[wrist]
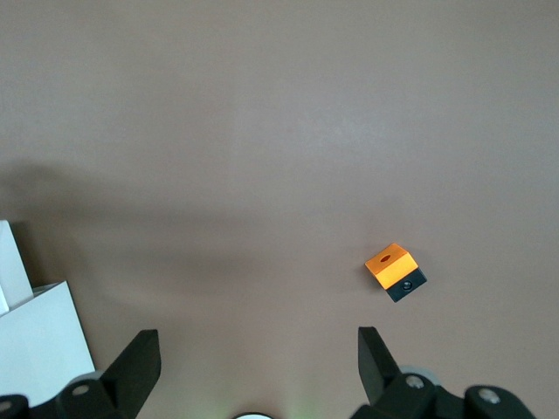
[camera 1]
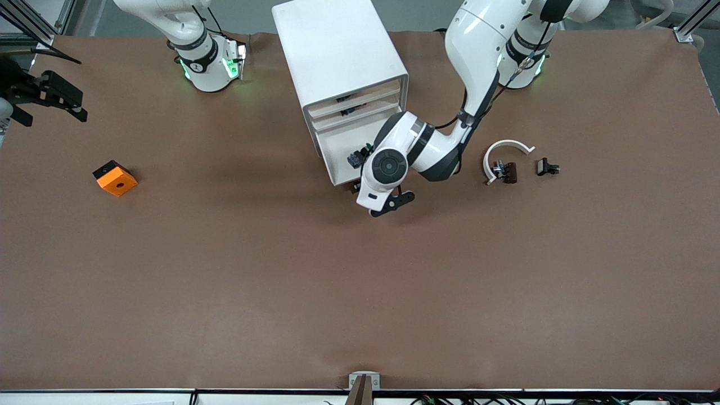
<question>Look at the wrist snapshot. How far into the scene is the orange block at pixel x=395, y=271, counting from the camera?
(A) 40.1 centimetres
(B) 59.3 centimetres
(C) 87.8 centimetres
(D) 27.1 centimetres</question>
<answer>(B)</answer>
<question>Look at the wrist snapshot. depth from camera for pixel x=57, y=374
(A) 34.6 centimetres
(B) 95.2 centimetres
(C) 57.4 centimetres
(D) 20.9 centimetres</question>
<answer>(C)</answer>
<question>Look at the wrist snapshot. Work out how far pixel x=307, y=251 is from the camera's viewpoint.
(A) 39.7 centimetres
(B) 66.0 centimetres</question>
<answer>(B)</answer>
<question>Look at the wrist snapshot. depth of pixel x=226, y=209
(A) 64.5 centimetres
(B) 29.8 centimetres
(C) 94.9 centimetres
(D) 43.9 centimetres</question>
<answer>(A)</answer>
